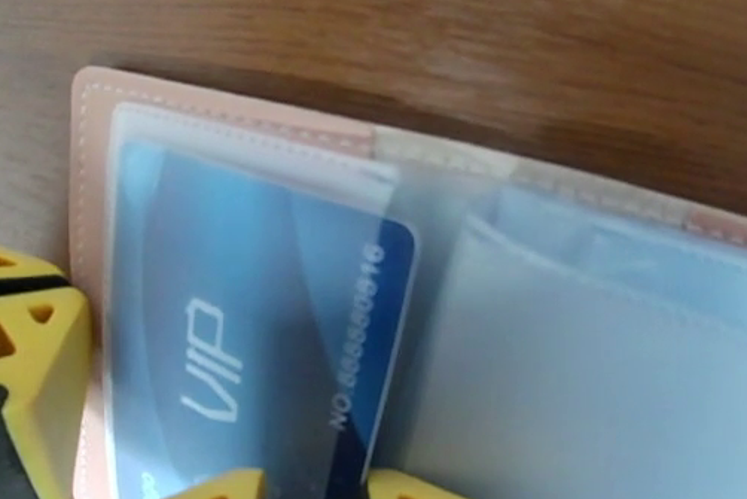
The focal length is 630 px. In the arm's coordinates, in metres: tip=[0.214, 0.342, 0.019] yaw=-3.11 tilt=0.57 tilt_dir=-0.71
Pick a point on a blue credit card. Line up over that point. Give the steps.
Blue credit card: at (223, 294)
Going straight down, the gripper lands at: (348, 473)
Error right in the picture ≈ -0.020 m
Error up in the picture ≈ 0.029 m
Picture right, in the arm's axes = (cos(yaw), sin(yaw)) = (cos(-3.11), sin(-3.11)) = (-1.000, -0.032)
Picture up, in the arm's axes = (-sin(yaw), cos(yaw)) = (0.032, -1.000)
Move = error right * picture right + error up * picture up = -0.020 * (-1.000, -0.032) + 0.029 * (0.032, -1.000) = (0.021, -0.028) m
Goal = tip + move = (0.214, 0.342) + (0.021, -0.028) = (0.235, 0.314) m
Length of the move = sqrt(0.021^2 + (-0.028)^2) = 0.035 m
Lined up already (within 0.02 m)? 0.035 >= 0.02, so no
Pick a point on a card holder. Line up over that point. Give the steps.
Card holder: at (91, 161)
Going straight down, the gripper lands at: (348, 473)
Error right in the picture ≈ -0.054 m
Error up in the picture ≈ 0.047 m
Picture right, in the arm's axes = (cos(yaw), sin(yaw)) = (cos(-3.11), sin(-3.11)) = (-1.000, -0.032)
Picture up, in the arm's axes = (-sin(yaw), cos(yaw)) = (0.032, -1.000)
Move = error right * picture right + error up * picture up = -0.054 * (-1.000, -0.032) + 0.047 * (0.032, -1.000) = (0.056, -0.045) m
Goal = tip + move = (0.214, 0.342) + (0.056, -0.045) = (0.270, 0.297) m
Length of the move = sqrt(0.056^2 + (-0.045)^2) = 0.072 m
Lined up already (within 0.02 m)? 0.072 >= 0.02, so no
